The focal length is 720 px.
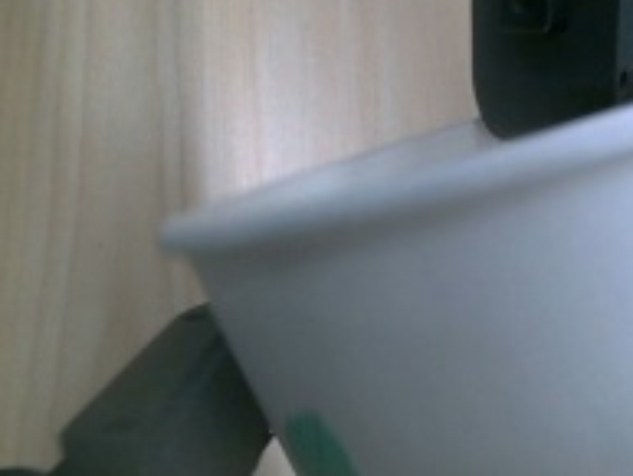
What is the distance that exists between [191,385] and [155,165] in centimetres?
13.0

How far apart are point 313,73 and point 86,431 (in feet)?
0.57

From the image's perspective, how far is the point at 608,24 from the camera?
0.08 meters

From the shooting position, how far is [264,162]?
21.1 cm

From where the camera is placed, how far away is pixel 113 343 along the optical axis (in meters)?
0.18

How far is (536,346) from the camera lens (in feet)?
0.18

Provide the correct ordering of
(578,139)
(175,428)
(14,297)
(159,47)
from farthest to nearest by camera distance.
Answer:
(159,47), (14,297), (175,428), (578,139)

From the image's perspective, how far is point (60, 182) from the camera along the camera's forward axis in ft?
0.62

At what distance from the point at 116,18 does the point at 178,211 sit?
0.06m

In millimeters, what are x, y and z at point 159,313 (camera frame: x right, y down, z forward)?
(-37, 19, 182)

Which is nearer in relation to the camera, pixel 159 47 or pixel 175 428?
pixel 175 428

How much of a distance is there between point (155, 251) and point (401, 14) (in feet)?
0.41

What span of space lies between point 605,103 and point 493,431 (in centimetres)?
4.2

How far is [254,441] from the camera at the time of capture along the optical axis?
0.09 metres

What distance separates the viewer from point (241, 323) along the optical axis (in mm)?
70

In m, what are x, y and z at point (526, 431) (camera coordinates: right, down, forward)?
(0.018, 0.016, 0.057)

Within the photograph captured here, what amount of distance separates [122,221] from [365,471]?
0.455ft

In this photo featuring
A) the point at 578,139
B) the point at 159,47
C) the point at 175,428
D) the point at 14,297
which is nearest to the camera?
the point at 578,139

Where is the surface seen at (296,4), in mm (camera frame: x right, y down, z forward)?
(-5, -74, 239)

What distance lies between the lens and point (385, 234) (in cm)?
5.5

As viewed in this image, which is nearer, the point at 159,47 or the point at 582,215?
the point at 582,215

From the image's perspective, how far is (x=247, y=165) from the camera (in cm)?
20.9

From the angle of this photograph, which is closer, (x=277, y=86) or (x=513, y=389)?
(x=513, y=389)
